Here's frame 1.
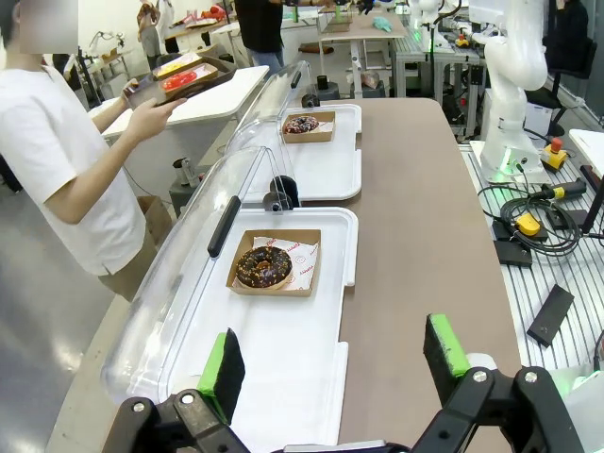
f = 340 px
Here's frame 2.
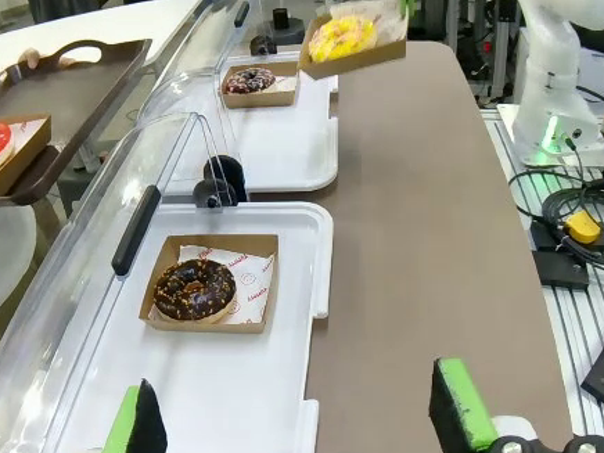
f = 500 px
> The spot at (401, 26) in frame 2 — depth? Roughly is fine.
59 cm
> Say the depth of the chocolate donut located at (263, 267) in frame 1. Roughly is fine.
56 cm
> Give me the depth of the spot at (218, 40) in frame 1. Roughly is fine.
342 cm
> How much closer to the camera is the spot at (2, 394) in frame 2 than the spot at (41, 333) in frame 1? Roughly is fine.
133 cm
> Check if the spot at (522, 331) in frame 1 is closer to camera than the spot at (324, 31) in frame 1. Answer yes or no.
Yes
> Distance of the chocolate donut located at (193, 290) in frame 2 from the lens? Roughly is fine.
54 cm
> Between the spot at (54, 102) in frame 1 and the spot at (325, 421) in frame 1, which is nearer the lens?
The spot at (325, 421) in frame 1
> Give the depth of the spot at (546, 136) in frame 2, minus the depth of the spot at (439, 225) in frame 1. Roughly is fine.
33 cm
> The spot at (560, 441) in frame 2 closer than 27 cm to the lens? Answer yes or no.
No
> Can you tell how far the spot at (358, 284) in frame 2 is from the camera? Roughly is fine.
57 cm
